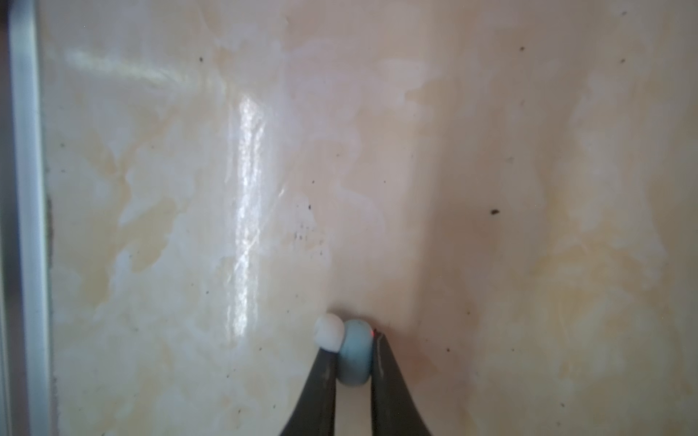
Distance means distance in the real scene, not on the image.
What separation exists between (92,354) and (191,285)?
0.049 meters

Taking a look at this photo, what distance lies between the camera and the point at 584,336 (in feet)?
0.333

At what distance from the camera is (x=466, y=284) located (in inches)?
3.83

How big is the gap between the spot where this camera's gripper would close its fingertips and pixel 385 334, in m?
0.014

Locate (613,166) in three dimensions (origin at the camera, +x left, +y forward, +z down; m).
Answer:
(-0.100, 0.093, -0.015)

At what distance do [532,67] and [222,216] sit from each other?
124 millimetres

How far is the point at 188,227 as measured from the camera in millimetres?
92

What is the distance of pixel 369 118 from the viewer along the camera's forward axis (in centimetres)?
8.8

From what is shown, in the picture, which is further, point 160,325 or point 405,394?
point 160,325

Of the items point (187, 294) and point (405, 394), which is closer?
point (405, 394)

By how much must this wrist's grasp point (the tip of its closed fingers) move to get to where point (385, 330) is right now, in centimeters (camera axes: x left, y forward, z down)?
(-1.4, 0.3, -0.5)

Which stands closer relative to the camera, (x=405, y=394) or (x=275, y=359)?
(x=405, y=394)

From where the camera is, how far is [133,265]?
0.305 ft

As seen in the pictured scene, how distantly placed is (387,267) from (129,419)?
0.122 meters

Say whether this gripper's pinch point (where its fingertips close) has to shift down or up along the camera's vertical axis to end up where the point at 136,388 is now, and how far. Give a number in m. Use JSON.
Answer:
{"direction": "down", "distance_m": 0.017}

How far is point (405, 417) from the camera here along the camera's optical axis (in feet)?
0.198

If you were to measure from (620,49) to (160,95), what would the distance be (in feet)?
0.541

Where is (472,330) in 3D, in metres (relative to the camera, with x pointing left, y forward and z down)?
(-0.050, 0.100, 0.046)

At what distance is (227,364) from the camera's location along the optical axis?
9.9 centimetres

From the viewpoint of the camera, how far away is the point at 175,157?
0.088m

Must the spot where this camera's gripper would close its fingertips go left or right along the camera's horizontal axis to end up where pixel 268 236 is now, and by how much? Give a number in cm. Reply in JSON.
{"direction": "left", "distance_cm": 3.2}

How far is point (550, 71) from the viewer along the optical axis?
8.8 centimetres

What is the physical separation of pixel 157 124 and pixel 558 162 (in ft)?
0.486

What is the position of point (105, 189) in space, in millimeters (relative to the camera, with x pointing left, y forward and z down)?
(90, 89, -7)

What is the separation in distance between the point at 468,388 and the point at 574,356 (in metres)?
0.047
